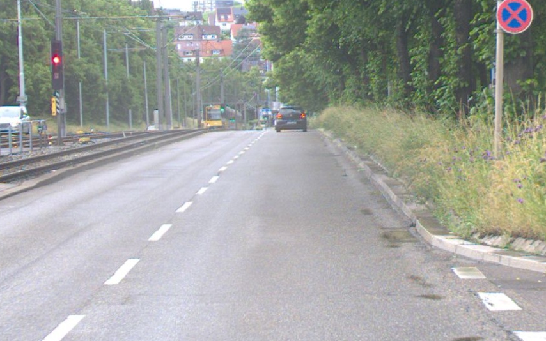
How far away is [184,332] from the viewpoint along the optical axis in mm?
15365

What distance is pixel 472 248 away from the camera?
22558 millimetres

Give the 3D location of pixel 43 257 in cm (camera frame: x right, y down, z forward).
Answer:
(-233, 87, 2224)

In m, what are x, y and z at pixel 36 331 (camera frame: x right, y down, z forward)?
(-1.67, 1.13, 15.52)

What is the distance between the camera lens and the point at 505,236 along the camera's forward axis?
22711 millimetres

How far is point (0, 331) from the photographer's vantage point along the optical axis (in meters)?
15.2

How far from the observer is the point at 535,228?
71.0 feet

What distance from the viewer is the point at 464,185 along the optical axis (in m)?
27.8

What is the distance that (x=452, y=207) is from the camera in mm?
27804

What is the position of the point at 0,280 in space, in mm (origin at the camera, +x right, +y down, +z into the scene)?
(-2451, 978, 19753)

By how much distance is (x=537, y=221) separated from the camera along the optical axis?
21.6 meters

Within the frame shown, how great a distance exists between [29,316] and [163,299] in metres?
1.75

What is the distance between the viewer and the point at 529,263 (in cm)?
2064
